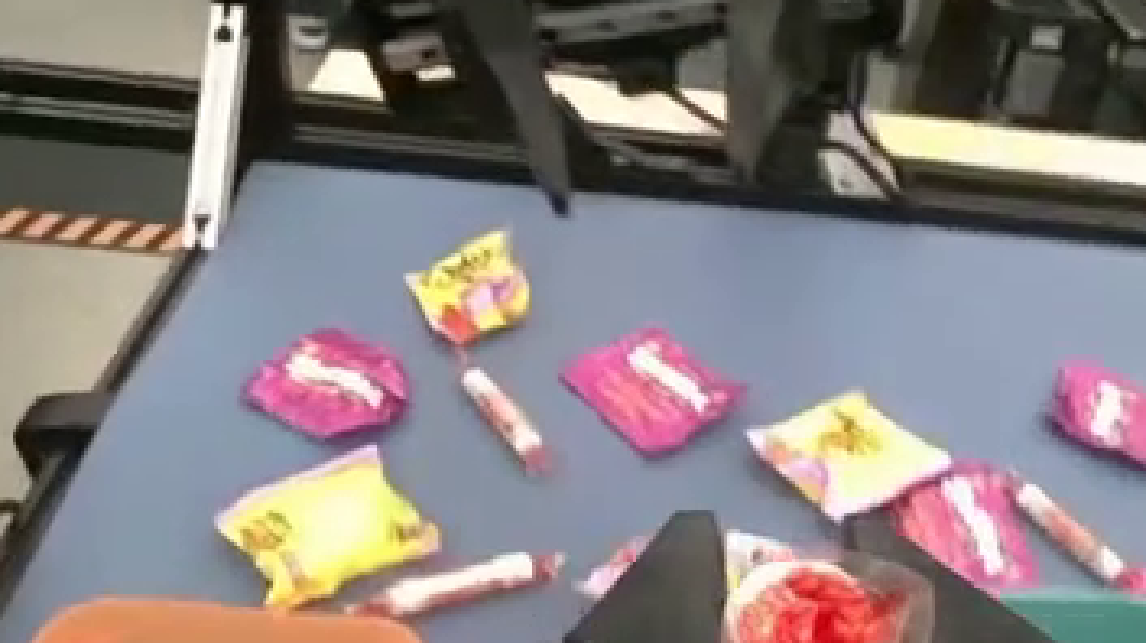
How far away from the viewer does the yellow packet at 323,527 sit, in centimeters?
Roughly 45.3 cm from the viewpoint.
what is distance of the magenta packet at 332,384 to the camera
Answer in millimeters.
Roughly 541 mm from the viewpoint.
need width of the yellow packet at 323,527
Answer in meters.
I'd put it at 0.067 m.
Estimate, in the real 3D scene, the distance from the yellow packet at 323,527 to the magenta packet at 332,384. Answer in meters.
About 0.110 m.
